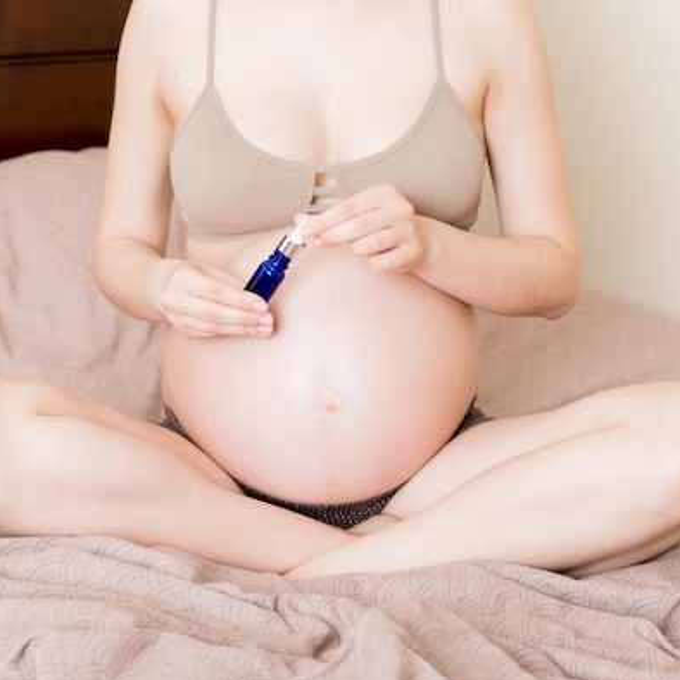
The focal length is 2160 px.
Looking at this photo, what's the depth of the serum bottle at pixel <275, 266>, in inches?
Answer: 78.2 inches
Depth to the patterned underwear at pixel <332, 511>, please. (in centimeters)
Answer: 211.7 centimeters
